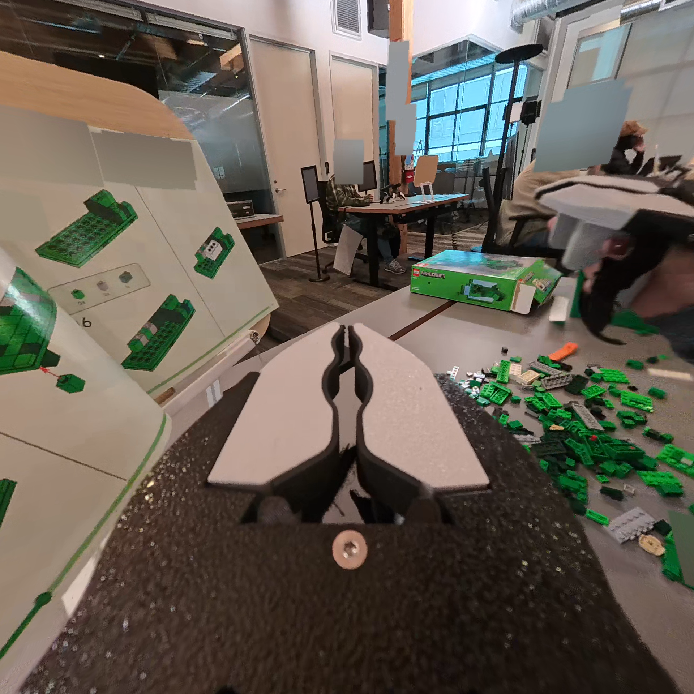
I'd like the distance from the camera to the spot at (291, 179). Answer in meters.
4.045
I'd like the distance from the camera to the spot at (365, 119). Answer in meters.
4.550
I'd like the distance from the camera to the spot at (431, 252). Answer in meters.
3.573
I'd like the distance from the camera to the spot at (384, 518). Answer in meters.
0.293
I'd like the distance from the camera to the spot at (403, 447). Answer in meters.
0.072
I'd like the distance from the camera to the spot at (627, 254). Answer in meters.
0.215
